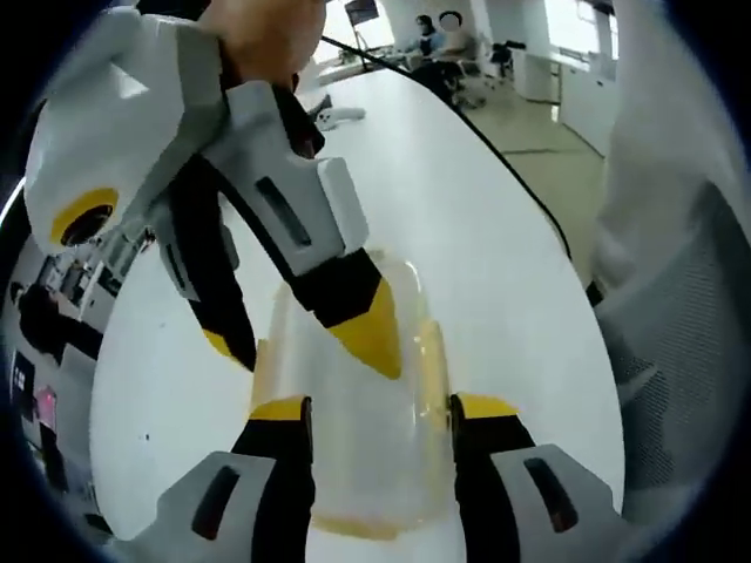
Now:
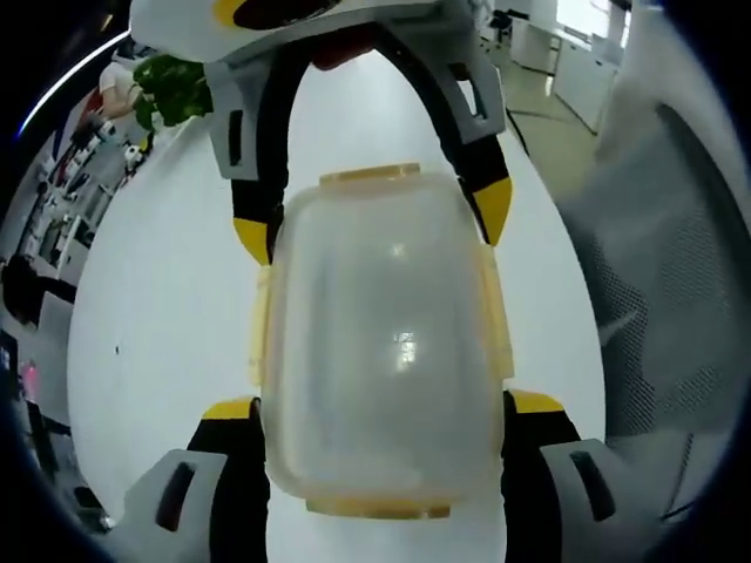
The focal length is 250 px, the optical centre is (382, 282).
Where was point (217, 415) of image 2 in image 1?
on the gripper
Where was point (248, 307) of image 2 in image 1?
hidden
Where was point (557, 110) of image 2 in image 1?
[566, 141]
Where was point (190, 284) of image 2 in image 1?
[221, 405]
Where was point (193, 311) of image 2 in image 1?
[227, 434]
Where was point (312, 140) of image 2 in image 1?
hidden
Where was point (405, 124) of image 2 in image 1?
[434, 226]
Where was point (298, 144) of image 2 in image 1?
hidden
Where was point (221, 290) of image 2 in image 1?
hidden
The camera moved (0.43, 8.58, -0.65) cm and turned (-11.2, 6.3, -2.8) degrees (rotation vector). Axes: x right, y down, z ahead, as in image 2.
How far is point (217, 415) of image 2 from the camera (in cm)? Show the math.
In image 1: it moves with the camera, so can't triangulate
Estimated depth ≈ 7.2 cm
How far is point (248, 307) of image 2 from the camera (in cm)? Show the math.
In image 1: hidden, so can't triangulate
Estimated depth ≈ 19.9 cm
